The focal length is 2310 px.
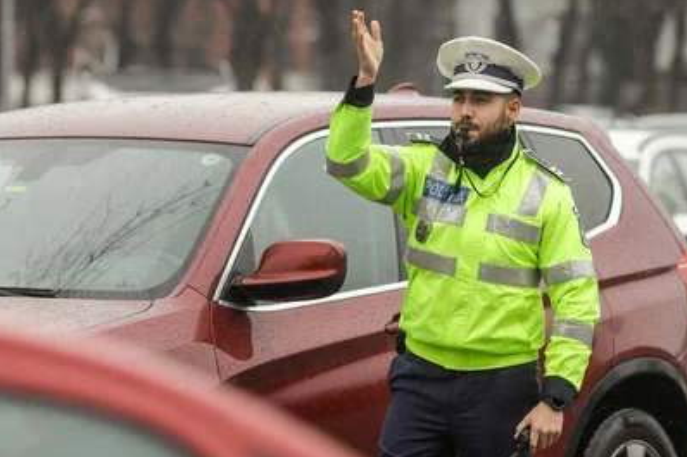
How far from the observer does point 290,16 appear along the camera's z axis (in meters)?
75.4

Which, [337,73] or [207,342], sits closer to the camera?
[207,342]

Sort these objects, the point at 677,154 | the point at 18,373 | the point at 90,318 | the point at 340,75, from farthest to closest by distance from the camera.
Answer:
the point at 340,75 > the point at 677,154 > the point at 90,318 > the point at 18,373

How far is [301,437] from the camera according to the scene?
2291 mm

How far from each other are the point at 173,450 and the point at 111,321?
3.02m

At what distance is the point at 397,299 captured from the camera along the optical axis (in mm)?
5979

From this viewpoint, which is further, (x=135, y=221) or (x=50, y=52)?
(x=50, y=52)

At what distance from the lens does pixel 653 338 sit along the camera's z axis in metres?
6.71

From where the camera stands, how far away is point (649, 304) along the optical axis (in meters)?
6.76

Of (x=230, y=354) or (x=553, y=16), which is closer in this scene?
(x=230, y=354)

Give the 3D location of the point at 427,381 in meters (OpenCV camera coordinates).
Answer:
(0.20, 0.36, 5.41)

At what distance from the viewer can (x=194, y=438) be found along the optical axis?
217cm

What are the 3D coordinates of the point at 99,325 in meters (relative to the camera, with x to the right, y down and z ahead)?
(-0.54, 0.21, 5.13)

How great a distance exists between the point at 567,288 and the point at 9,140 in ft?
5.44

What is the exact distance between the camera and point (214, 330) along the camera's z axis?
536 cm

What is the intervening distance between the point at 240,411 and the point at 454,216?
317 centimetres

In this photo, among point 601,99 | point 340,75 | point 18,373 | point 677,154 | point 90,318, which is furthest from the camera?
point 601,99

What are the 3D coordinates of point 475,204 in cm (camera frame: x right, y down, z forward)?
(31, -6, 541)

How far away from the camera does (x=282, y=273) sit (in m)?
5.37

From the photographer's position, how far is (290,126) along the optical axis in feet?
19.6

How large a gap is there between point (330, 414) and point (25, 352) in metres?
3.45

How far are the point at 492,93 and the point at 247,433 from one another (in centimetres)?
336

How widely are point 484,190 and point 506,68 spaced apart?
336 mm
